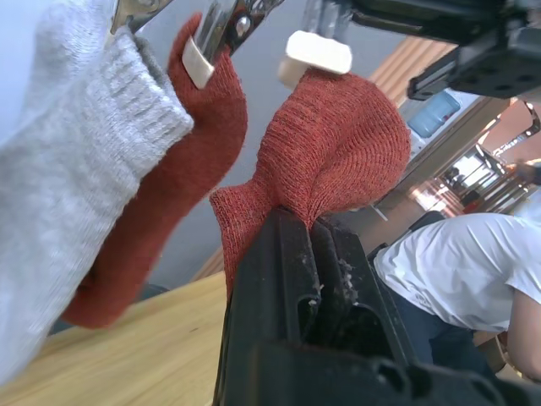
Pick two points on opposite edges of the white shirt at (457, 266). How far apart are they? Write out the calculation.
Physical size ≈ 29.8 cm
Opposite edges: (457, 216), (457, 325)
Size in pixels = 325 − 216 = 109 px
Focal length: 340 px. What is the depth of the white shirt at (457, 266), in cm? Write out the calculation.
Distance = focal length × physical size / size in pixels = 340 × 29.8 / 109 = 93.0 cm
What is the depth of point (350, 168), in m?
0.10
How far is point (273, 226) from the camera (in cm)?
8.0
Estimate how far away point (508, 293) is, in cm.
84.5
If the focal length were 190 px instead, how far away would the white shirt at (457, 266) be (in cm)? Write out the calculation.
Distance = focal length × physical size / size in pixels = 190 × 29.8 / 109 = 51.9 cm
